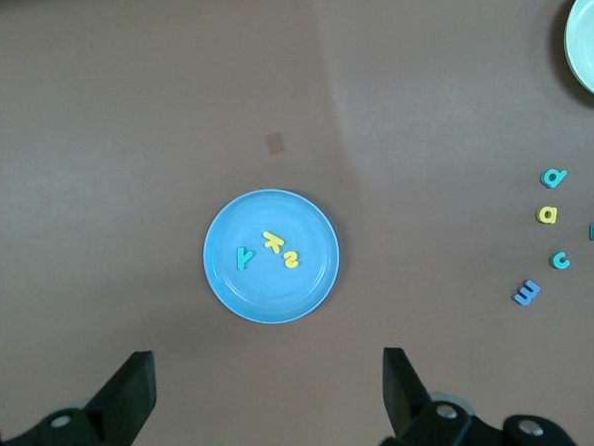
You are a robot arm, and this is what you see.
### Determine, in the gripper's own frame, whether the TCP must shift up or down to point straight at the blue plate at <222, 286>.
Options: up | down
down

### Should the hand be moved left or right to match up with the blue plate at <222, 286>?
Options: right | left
left

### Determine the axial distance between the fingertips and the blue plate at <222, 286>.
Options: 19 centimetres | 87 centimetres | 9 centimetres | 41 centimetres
41 centimetres

